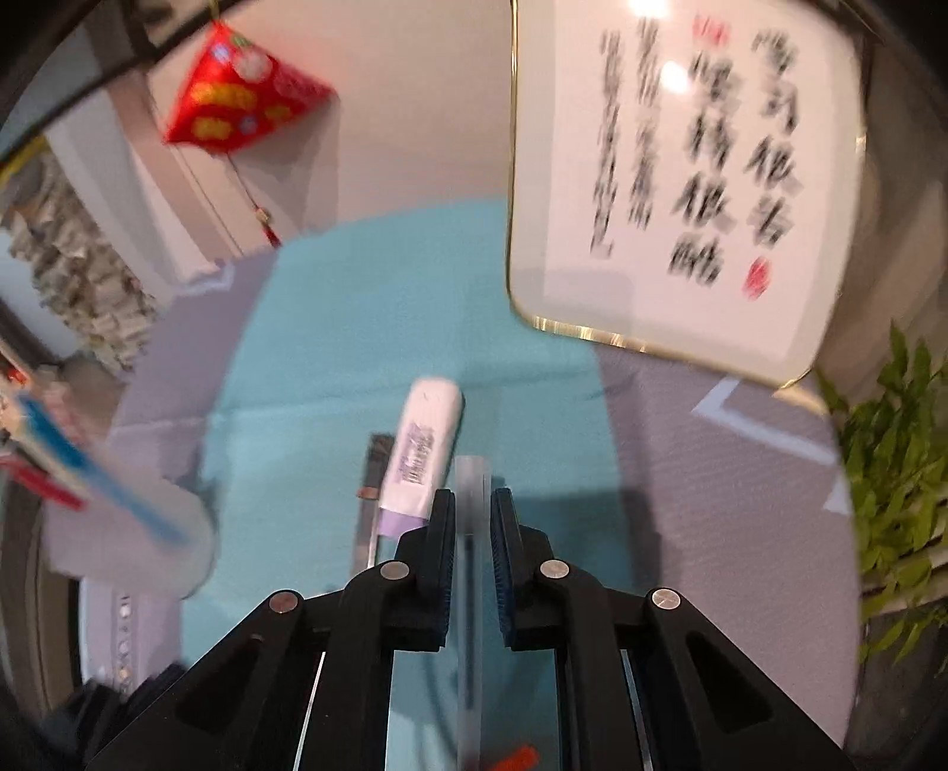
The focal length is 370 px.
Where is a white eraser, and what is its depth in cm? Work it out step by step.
Location: (416, 472)
Edge pixels: (403, 516), (441, 378)
Size in the image = sqrt((441 - 403)^2 + (516 - 378)^2) = 143 px
Physical size ≈ 6.7 cm
Depth = focal length * physical size / size in the image = 370 * 6.7 / 143 = 17.3 cm
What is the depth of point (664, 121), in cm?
11.3
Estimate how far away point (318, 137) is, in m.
0.369
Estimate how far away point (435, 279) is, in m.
0.241
